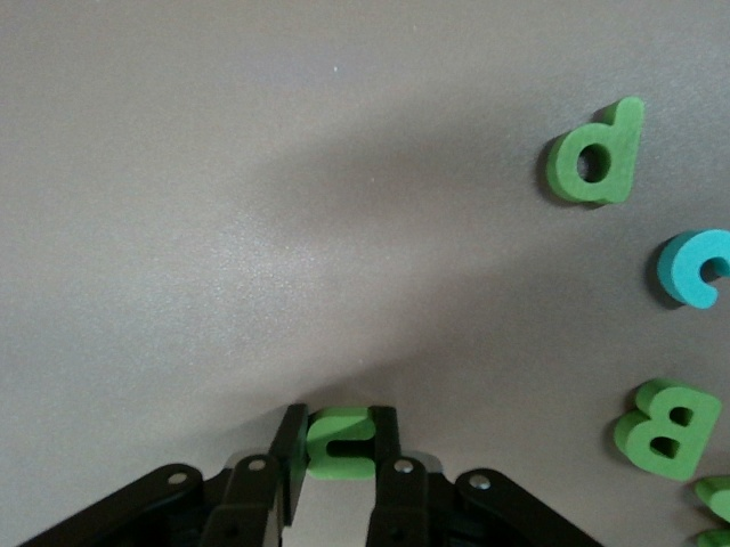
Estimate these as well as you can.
lens-to-green letter at column 341, row 441 distance: 15.4 cm
pixel column 240, row 55 depth from viewpoint: 14.3 cm
camera range to pixel column 110, row 81: 14.5 cm
distance the green letter at column 341, row 441 to pixel column 110, row 81: 14.4 cm
pixel column 557, row 199 distance to camera: 14.5 cm
